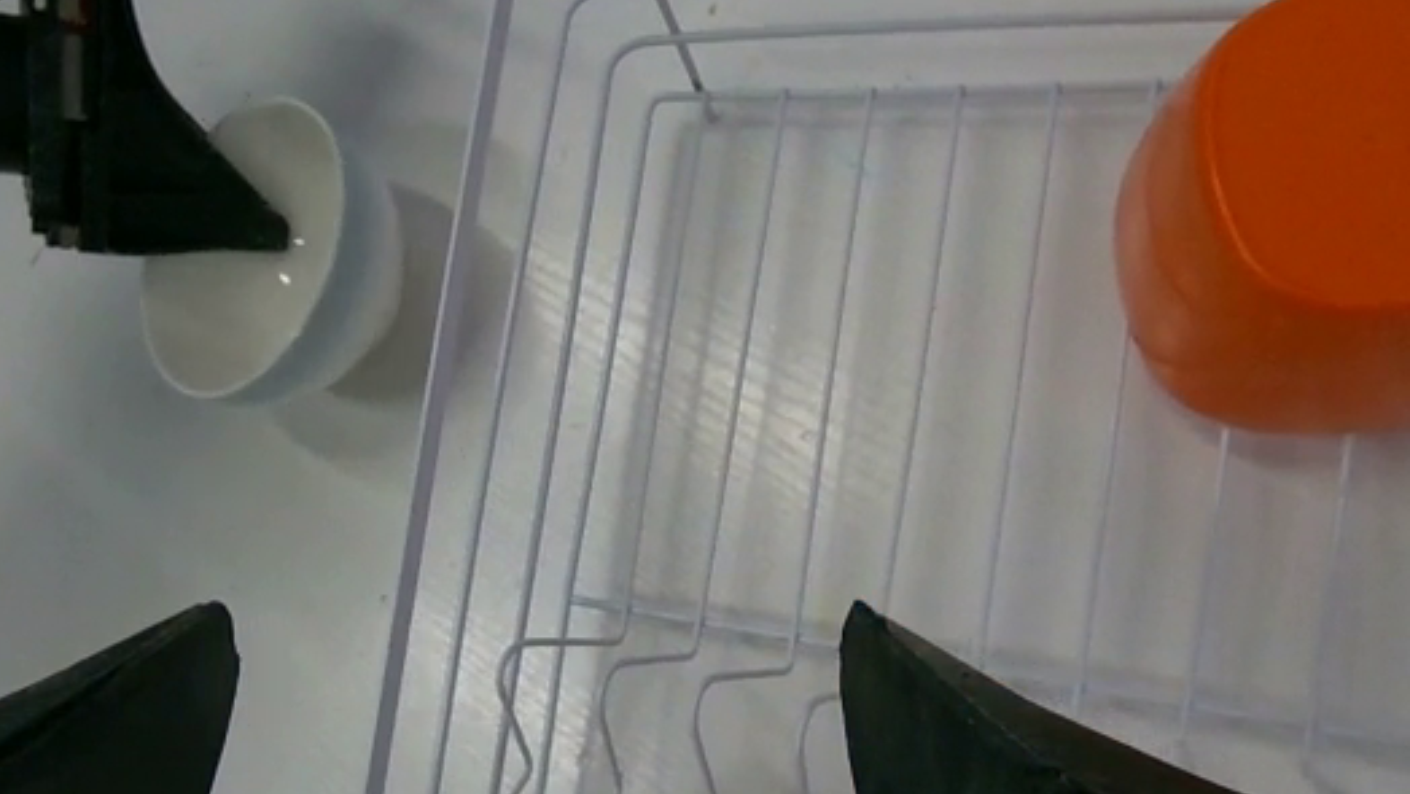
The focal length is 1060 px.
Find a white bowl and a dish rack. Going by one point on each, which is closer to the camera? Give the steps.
White bowl: pixel (240, 327), depth ~ 43.1 cm
Dish rack: pixel (797, 362), depth ~ 38.8 cm
Depths: 38.8 < 43.1
Answer: dish rack
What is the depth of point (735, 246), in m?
0.401
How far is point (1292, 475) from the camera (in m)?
0.324
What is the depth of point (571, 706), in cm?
40.8
